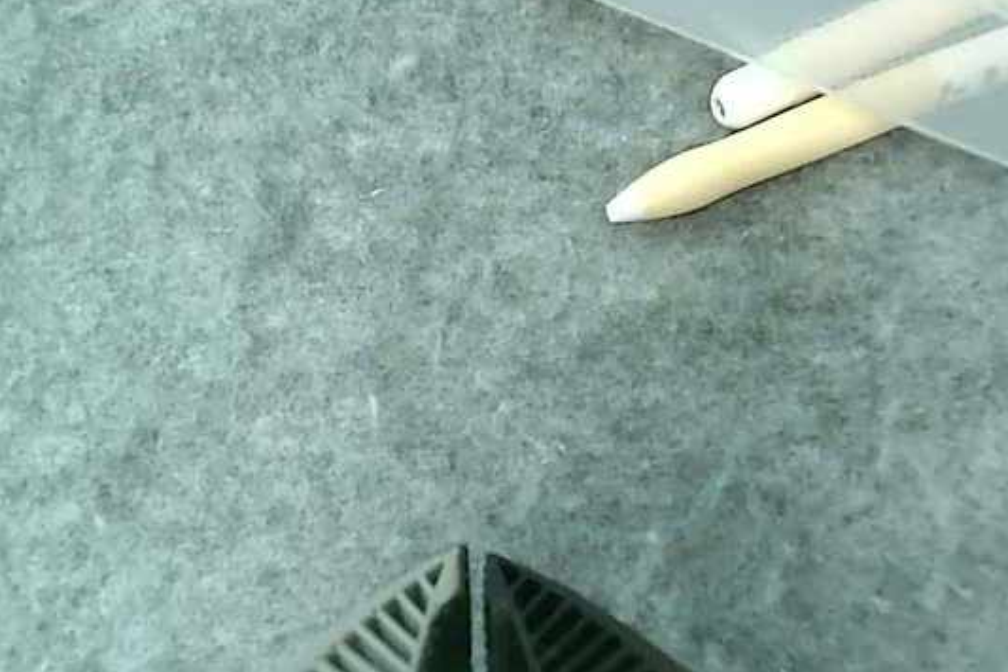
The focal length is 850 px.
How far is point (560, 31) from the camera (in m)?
0.185
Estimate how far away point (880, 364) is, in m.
0.162
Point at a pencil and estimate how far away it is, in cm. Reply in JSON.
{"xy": [802, 135], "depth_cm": 16.8}
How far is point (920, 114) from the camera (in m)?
0.171
